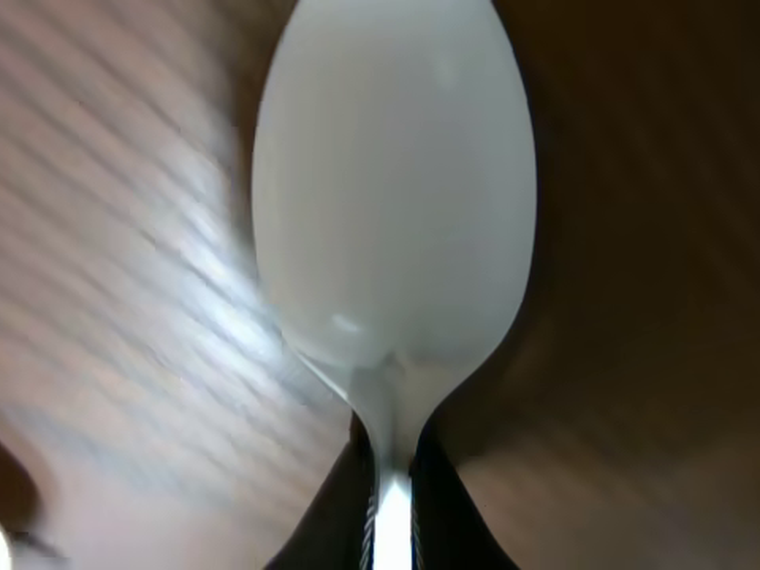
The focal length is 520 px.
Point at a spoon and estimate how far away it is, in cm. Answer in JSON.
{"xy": [395, 149], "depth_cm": 6.3}
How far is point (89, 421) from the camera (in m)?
0.094
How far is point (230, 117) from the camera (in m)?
0.064
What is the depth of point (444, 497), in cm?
6.9
